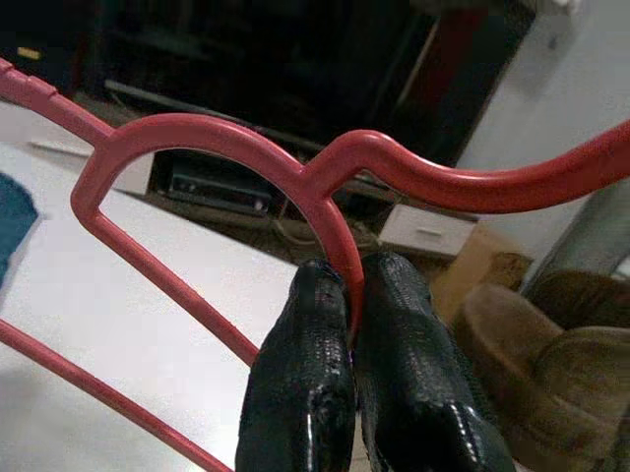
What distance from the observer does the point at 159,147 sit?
101 millimetres

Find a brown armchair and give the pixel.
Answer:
(532,324)

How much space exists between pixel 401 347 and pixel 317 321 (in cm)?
1.5

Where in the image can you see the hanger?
(226, 137)

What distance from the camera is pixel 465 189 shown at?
7.3cm

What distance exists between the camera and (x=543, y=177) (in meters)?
0.069

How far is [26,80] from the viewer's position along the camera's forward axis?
5.03 inches

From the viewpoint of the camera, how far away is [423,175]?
73mm

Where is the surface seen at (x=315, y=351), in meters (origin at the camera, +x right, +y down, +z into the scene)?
(0.000, 0.019, 0.062)

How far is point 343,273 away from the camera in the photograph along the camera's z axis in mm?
86

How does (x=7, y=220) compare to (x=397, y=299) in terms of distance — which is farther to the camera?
(x=7, y=220)

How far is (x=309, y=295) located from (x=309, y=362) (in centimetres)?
1.7

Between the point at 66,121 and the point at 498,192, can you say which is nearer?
the point at 498,192

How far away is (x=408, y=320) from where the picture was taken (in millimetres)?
68

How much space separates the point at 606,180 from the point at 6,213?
534mm

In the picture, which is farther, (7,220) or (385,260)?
(7,220)

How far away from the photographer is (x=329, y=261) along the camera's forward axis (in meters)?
0.088

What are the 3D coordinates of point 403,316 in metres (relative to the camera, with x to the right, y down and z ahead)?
(0.015, 0.015, 0.070)
